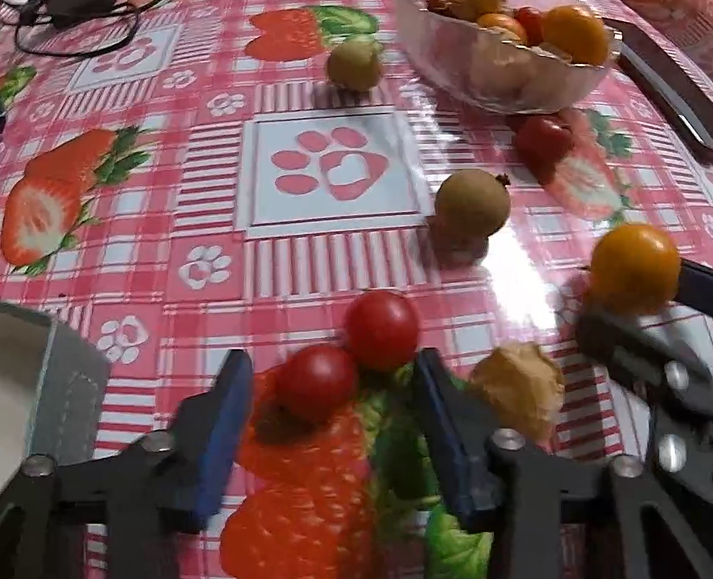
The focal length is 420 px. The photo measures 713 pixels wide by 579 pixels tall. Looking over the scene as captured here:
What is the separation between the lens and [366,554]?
0.10 meters

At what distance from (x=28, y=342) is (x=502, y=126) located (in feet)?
0.71

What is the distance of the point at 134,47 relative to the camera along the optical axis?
213mm

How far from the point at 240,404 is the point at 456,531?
71mm

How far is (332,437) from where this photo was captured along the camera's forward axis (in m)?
0.12

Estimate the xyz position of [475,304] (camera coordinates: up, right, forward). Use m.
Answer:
(-0.005, 0.040, 0.138)

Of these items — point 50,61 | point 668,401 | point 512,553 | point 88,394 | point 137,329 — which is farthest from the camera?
point 50,61

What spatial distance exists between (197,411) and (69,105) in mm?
213

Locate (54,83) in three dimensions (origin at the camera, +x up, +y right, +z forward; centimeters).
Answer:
(13.2, -19.7, 19.7)

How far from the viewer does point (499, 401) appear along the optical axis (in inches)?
4.03

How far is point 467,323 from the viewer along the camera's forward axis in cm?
13.5

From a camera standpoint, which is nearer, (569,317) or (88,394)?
(88,394)

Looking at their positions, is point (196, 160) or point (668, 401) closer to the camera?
point (668, 401)

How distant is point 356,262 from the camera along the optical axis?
0.14 meters

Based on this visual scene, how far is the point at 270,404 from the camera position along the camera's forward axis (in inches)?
4.73

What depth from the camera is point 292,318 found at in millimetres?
133

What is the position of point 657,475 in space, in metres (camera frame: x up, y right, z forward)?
(-0.042, 0.067, 0.068)

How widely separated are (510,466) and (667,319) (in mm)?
122

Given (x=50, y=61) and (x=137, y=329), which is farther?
(x=50, y=61)

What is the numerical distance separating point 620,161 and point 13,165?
1.061ft

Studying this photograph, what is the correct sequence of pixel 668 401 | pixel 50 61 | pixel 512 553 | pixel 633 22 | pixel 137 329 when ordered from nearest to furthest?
1. pixel 512 553
2. pixel 668 401
3. pixel 137 329
4. pixel 50 61
5. pixel 633 22

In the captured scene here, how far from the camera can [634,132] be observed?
190 millimetres

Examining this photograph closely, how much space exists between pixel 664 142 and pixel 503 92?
123 millimetres
